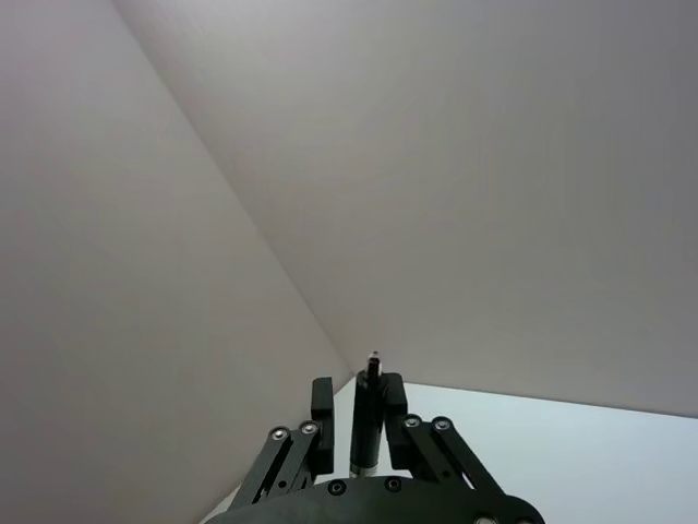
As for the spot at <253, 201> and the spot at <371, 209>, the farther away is the spot at <253, 201>.
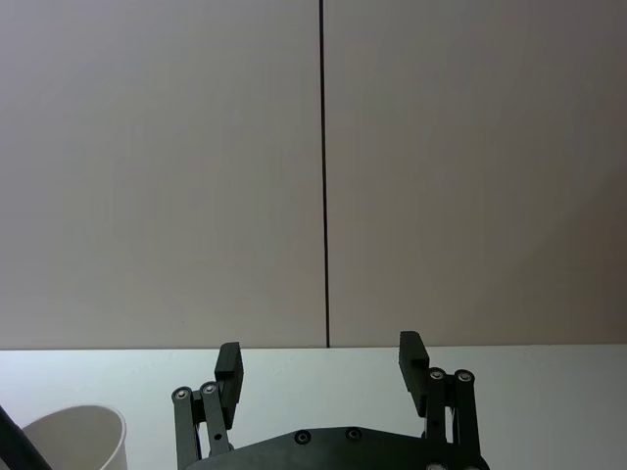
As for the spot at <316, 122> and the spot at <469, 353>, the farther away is the spot at <469, 353>.
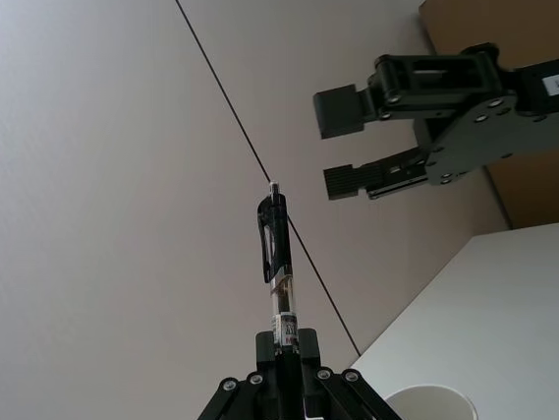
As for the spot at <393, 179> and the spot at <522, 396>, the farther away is the spot at <522, 396>.
